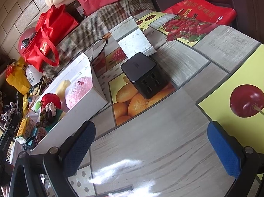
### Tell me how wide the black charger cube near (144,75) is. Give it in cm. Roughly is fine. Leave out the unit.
4

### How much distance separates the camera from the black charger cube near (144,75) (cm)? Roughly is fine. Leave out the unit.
16

